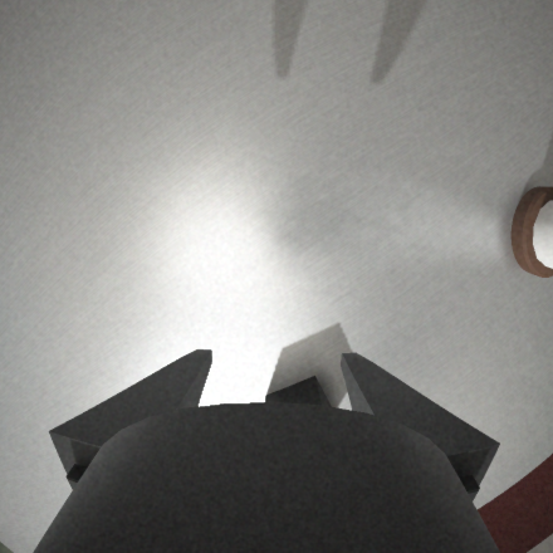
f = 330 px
* **end effector tip to pixel (165, 71) distance:** 23.2 cm.
* **pixel (136, 117) forward distance from tips along the gripper's pointing direction:** 12.1 cm.
* **sideways offset of pixel (136, 117) from fingertips:** 11.6 cm to the left.
* **Tool tip up/down in camera frame to pixel (136, 117):** Up.
